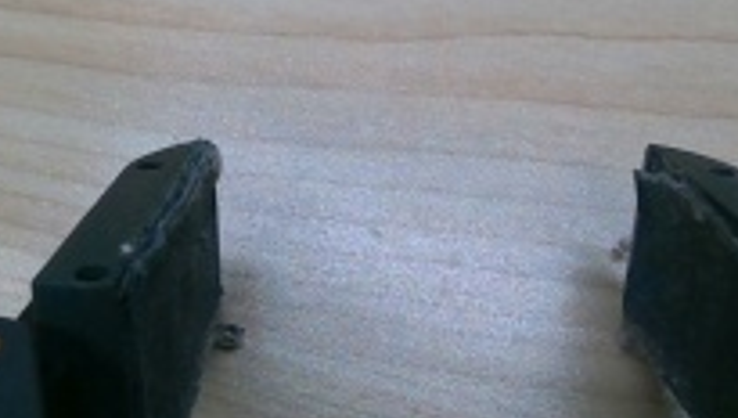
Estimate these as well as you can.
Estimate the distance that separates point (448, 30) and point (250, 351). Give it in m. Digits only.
0.062
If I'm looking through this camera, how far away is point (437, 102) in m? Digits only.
0.124
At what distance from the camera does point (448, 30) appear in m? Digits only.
0.130
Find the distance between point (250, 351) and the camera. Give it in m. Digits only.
0.105
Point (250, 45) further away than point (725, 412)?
Yes.
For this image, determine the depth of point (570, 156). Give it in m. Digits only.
0.120
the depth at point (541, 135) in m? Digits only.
0.121
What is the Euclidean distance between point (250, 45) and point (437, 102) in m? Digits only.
0.032
